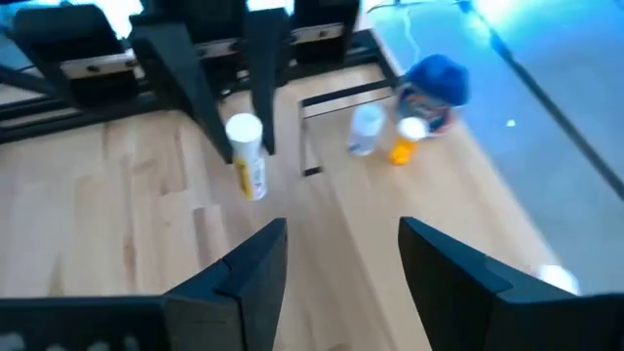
1. What is the distance between the white bottle near (369, 115) and the orange medicine bottle near (412, 128), measured point to point?
[A] 13.4 centimeters [B] 4.8 centimeters [C] 8.0 centimeters [D] 22.4 centimeters
B
2. Could you estimate how far the white bottle near (369, 115) is from the camera?
[A] 123.5 centimeters [B] 64.8 centimeters [C] 34.0 centimeters
C
3. What's the white bottle near (369, 115)'s width?
[A] 1.1 centimeters [B] 3.3 centimeters [C] 1.9 centimeters [D] 5.6 centimeters
B
